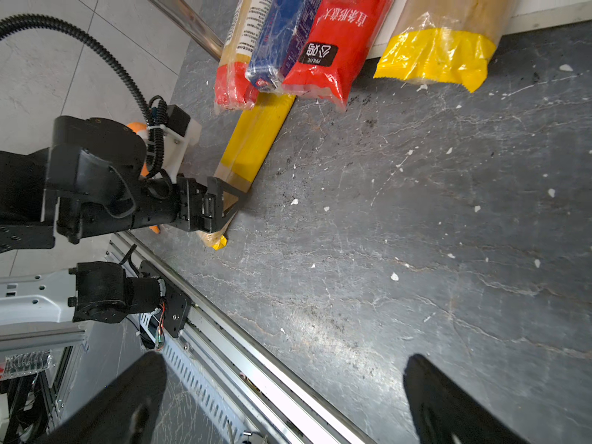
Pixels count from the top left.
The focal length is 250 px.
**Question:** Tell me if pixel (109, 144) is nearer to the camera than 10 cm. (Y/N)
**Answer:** N.

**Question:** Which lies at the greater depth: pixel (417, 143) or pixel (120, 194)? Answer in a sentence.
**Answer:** That would be pixel (417, 143).

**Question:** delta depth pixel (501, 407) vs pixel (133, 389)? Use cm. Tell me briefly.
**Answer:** 14 cm more distance.

